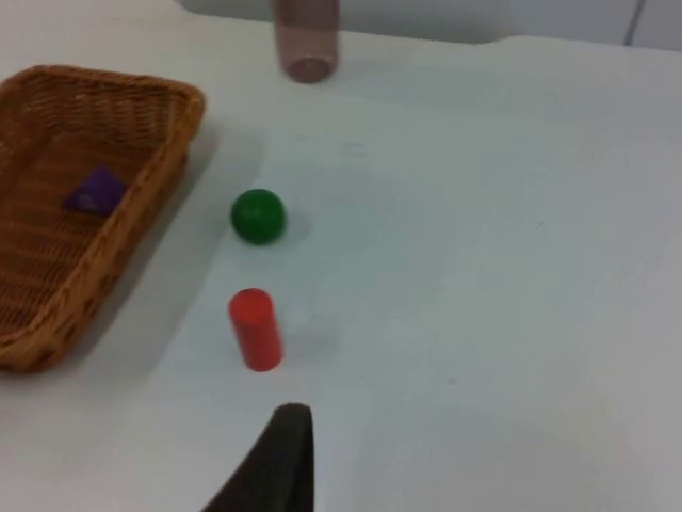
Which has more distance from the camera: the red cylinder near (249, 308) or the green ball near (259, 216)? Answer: The green ball
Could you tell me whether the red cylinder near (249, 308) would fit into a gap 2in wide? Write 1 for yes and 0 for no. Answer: 1
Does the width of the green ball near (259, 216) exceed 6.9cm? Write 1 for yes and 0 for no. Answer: 0
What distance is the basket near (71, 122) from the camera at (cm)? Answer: 62.3cm
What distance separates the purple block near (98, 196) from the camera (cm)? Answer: 53.8cm
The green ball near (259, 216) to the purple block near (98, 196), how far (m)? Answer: 0.140m
